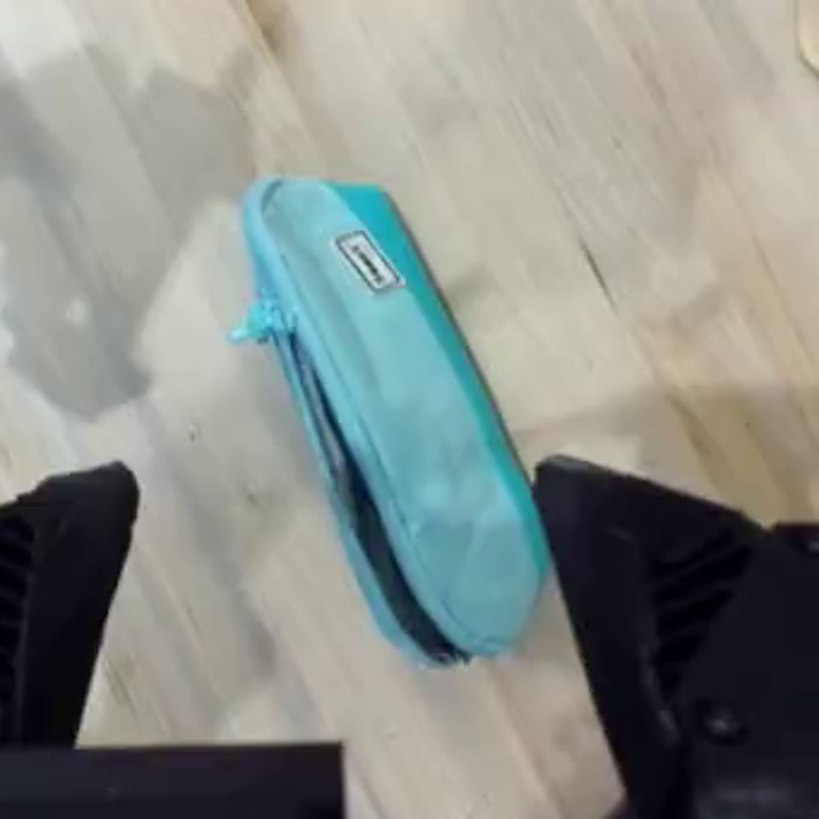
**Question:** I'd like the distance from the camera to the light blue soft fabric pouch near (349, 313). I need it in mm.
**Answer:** About 374 mm.

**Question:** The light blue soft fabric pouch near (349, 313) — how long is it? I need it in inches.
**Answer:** 9.1 in end to end.

